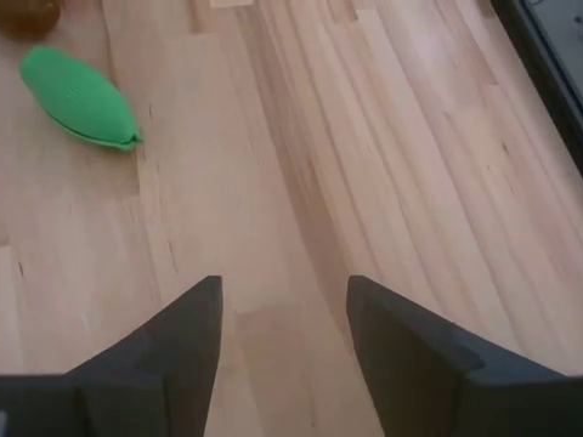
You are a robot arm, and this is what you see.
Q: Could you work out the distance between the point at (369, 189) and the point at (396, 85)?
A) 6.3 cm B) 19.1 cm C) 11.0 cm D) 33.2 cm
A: C) 11.0 cm
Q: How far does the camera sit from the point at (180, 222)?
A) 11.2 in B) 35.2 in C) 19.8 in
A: A) 11.2 in
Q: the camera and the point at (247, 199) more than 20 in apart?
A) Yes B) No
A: B) No
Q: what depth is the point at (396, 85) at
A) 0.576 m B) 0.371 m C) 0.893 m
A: B) 0.371 m
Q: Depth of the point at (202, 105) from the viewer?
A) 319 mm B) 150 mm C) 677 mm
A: A) 319 mm
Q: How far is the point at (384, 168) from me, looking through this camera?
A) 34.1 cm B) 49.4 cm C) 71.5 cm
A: A) 34.1 cm
